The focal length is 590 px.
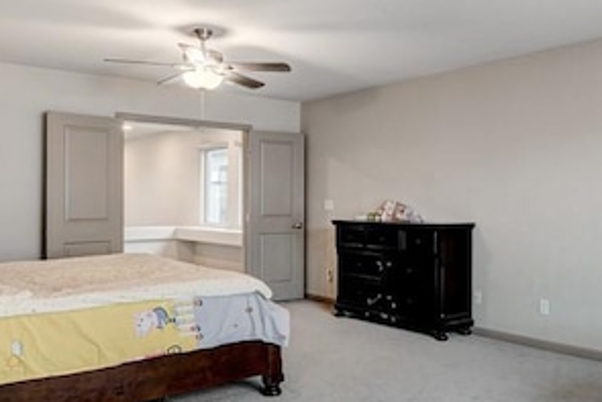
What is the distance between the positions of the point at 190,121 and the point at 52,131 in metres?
1.36

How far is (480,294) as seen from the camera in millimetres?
5208

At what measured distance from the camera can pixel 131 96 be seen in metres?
6.19

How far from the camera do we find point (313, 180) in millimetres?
7227

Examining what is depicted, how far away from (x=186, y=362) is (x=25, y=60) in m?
3.36

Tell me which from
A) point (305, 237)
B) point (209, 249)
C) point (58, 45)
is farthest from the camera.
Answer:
point (209, 249)

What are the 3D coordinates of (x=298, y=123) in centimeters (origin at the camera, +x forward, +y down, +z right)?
(739, -95, 2)

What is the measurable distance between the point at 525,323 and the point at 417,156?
6.45 feet

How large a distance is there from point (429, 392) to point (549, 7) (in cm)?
258

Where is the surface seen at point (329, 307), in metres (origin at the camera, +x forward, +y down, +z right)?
(6.68, 1.20, 0.36)

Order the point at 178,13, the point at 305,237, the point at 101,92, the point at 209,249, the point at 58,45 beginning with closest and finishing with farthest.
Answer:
the point at 178,13
the point at 58,45
the point at 101,92
the point at 305,237
the point at 209,249

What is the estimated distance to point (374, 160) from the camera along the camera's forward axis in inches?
250

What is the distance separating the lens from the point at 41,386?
124 inches

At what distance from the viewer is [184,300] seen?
3.59 meters

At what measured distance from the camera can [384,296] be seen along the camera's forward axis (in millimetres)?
5556

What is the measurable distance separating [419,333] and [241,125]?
3.14m

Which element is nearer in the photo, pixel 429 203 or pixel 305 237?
pixel 429 203

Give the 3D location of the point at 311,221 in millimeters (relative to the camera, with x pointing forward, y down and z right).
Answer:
(7243, 251, 165)

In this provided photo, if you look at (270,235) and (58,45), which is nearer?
(58,45)

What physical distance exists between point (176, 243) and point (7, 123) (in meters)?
3.68

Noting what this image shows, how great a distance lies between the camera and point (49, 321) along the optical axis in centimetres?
321

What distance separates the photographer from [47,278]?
4.04 m
